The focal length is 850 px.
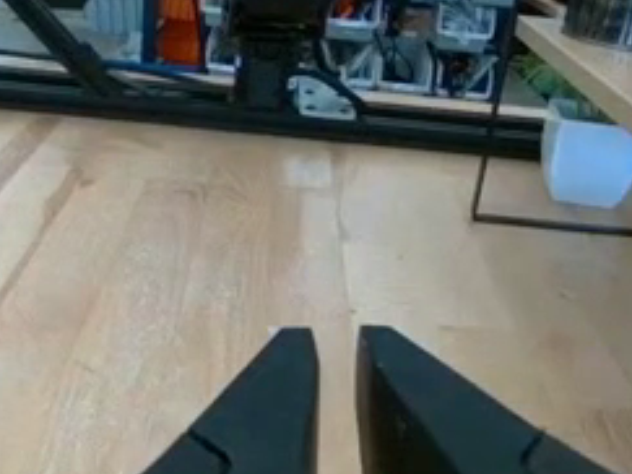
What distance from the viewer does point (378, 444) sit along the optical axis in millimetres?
92

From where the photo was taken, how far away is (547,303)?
1.703 feet

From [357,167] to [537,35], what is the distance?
0.707 ft

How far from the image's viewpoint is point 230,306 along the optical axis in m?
0.467

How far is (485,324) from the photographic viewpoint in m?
0.485

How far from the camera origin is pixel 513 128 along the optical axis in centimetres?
78.5

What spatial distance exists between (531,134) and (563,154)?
0.117 meters

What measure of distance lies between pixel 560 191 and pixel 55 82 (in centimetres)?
45.4

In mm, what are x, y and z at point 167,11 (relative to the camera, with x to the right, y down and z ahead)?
(-518, -780, 2863)

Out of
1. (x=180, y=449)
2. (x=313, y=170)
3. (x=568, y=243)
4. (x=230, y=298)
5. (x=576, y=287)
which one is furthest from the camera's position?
(x=313, y=170)

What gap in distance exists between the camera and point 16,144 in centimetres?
65.9

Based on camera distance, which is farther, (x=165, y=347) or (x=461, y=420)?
(x=165, y=347)

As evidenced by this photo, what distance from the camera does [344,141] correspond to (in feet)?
2.474

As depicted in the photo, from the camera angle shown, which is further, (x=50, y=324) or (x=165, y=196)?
(x=165, y=196)

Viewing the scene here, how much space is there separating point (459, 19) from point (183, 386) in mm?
2079

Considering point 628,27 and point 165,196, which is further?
point 165,196

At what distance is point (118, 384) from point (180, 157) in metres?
0.313

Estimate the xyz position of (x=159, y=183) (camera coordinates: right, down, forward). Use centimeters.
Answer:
(-11.7, -4.0, 62.0)

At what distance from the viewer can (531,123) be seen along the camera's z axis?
78.5 centimetres

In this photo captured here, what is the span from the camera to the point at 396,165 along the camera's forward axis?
71.8 cm

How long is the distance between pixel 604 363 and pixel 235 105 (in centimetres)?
41.3

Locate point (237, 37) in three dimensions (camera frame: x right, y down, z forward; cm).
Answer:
(-7.0, -17.5, 73.1)

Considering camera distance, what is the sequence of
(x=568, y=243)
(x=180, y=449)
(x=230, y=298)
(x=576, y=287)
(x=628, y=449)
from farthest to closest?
(x=568, y=243) → (x=576, y=287) → (x=230, y=298) → (x=628, y=449) → (x=180, y=449)
